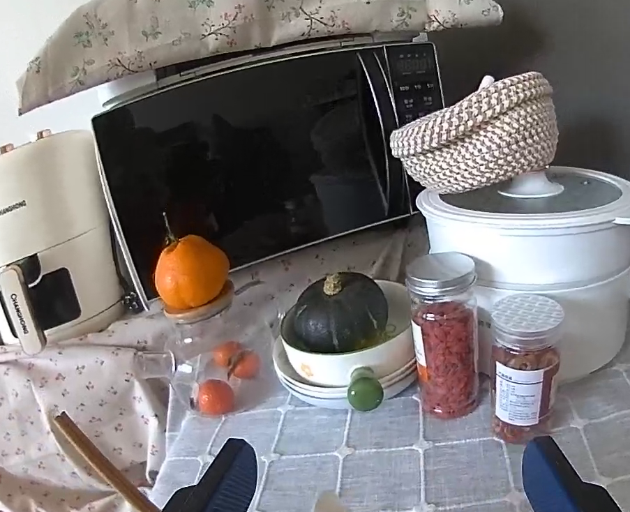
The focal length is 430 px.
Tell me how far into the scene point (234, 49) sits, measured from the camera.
0.450 metres
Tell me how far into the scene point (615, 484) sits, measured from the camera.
0.233 metres
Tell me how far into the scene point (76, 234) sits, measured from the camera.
0.527 metres
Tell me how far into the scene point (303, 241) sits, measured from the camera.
0.557 metres
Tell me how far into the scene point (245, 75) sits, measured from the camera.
0.474 metres
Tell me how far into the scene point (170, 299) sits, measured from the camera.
0.417 metres
